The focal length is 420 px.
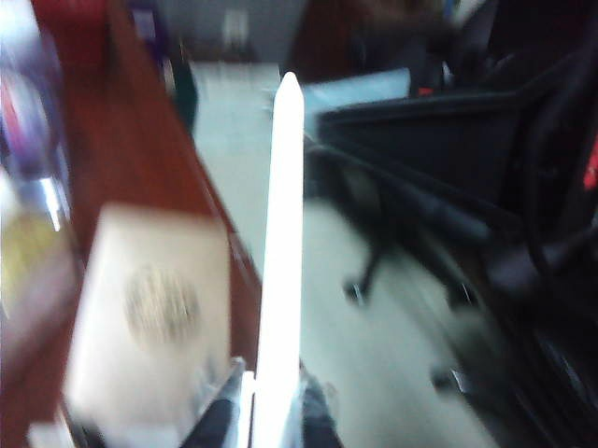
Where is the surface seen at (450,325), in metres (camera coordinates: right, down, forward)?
(0.503, 0.350, 1.487)

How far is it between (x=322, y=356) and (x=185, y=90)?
904 mm

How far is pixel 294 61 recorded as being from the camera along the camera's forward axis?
1.631 metres

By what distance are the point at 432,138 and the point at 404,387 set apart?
1264 millimetres

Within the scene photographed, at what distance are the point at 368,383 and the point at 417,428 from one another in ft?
0.587

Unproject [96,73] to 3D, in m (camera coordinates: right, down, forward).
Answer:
(-0.255, -0.185, 0.518)

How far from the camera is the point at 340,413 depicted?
1148 mm

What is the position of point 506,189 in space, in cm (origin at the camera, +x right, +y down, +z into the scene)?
(6.8, -1.2, 14.4)

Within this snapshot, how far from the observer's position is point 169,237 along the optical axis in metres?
0.322

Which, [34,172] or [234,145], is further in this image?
[234,145]

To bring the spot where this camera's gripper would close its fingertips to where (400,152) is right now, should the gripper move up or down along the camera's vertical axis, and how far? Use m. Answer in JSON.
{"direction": "up", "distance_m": 0.063}

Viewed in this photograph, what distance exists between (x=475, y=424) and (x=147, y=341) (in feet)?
4.216

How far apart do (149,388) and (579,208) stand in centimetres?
24.1

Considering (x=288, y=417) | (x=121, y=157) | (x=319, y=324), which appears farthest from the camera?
(x=319, y=324)

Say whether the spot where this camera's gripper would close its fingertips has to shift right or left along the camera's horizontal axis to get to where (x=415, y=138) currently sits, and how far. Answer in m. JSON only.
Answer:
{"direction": "right", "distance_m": 0.045}

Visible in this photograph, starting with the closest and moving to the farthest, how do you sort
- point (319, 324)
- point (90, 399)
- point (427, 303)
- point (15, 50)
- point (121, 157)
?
1. point (90, 399)
2. point (15, 50)
3. point (121, 157)
4. point (319, 324)
5. point (427, 303)

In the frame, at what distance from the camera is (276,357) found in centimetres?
9.0

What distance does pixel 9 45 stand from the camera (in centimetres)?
27.8

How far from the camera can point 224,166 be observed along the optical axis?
1543mm

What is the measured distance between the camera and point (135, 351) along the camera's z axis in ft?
0.867

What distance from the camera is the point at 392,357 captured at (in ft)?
4.323

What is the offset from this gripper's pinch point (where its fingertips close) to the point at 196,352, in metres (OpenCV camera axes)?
(-0.063, 0.045, 0.183)

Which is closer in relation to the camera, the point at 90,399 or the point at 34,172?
the point at 90,399

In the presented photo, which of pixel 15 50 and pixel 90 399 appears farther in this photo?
pixel 15 50

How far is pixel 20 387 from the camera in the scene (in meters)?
0.310

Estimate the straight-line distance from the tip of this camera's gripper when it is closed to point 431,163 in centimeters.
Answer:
9.2

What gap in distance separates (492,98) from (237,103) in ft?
4.562
